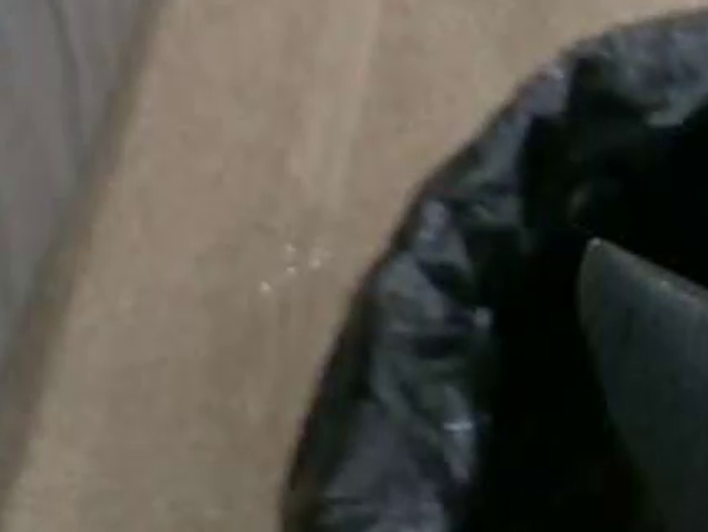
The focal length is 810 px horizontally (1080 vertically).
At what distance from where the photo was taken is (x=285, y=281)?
0.544 m

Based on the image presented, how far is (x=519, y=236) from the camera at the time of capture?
263 mm

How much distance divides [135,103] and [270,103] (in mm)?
101

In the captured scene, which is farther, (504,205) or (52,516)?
(52,516)

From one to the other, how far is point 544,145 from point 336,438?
0.094m

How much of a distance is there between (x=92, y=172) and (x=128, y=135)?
0.114ft

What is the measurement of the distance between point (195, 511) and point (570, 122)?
0.304m

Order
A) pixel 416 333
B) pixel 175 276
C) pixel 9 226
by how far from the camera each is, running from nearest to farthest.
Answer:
1. pixel 416 333
2. pixel 9 226
3. pixel 175 276

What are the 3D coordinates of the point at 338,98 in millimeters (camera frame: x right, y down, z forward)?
(-14, -92, 605)

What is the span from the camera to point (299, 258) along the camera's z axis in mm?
552

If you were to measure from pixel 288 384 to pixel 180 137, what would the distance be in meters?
0.168

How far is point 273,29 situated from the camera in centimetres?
62.8

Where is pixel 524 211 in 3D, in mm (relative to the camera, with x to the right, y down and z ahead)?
(50, -12, 263)

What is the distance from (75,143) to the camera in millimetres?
511

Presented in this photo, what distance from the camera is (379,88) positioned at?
2.003 ft

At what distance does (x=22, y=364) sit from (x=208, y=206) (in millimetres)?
151

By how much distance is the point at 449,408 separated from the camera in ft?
0.780

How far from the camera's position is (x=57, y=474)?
0.483 m

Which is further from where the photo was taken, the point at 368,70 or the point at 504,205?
the point at 368,70

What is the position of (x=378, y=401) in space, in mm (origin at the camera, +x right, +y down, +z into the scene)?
(6, 29, 237)

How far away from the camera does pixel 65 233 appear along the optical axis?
544mm

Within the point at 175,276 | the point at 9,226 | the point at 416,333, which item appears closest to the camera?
the point at 416,333
